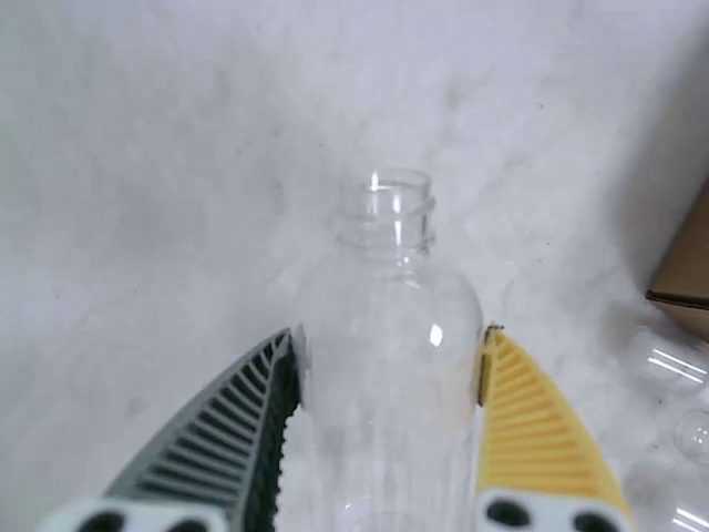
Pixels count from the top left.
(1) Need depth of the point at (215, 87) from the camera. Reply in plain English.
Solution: It's 6.4 inches away.
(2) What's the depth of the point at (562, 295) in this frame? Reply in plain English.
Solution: I'd estimate 7.2 inches.
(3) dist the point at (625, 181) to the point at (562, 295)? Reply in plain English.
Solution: About 1.9 inches, straight-line.
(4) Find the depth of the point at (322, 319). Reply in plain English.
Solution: Depth: 4.7 inches.
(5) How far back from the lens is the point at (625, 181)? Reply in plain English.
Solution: The point at (625, 181) sits about 7.3 inches away.
